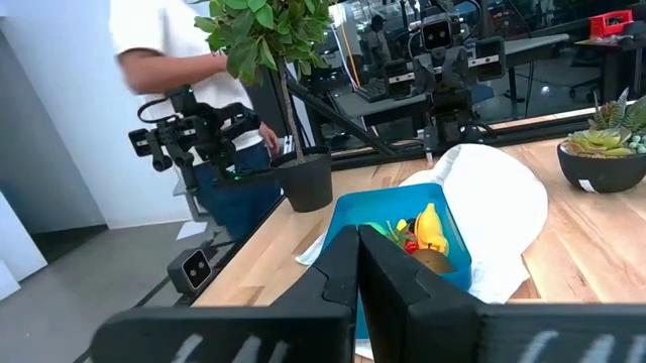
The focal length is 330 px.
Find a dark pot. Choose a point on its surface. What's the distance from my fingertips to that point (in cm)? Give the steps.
Where the fingertips would meet: at (361, 238), depth ≈ 10.9 cm
Dark pot: at (304, 177), depth ≈ 58.9 cm
Forward = object depth − fingertip depth = 58.9 − 10.9 = 48.0 cm
Right of the fingertips ≈ -5.6 cm
Down from the fingertips ≈ -2.7 cm
Distance = √(forward² + right² + down²) = √(48.0² + (-5.6)² + (-2.7)²) = 48.4 cm
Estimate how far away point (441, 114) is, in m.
0.704
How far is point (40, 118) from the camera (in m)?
3.156
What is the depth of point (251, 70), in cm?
49.3
